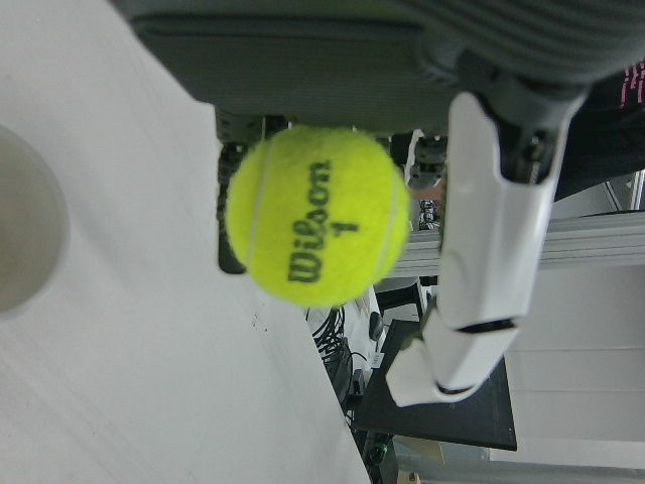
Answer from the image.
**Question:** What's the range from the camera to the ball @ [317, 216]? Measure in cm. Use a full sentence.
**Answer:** The photo places the ball @ [317, 216] at a depth of 10.7 centimetres.

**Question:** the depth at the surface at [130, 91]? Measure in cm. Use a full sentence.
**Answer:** In camera coordinates, the surface at [130, 91] has a depth of 39.8 centimetres.

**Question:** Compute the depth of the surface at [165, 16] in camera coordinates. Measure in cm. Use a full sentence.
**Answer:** Measured from the camera, the surface at [165, 16] is 7.6 centimetres away.

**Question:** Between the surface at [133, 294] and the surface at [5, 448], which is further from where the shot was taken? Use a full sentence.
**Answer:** Of the surface at [5, 448] and the surface at [133, 294], the one with the larger depth is the surface at [133, 294].

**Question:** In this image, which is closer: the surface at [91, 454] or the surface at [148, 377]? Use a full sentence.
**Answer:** Depth-wise, of the surface at [91, 454] and the surface at [148, 377], the nearer is the surface at [91, 454].

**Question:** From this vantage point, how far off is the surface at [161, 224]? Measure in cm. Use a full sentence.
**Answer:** The surface at [161, 224] sits 43.2 centimetres from the camera.

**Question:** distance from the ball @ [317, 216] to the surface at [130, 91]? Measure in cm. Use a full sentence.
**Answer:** The estimated distance from the surface at [130, 91] to the ball @ [317, 216] is 35.6 centimetres.

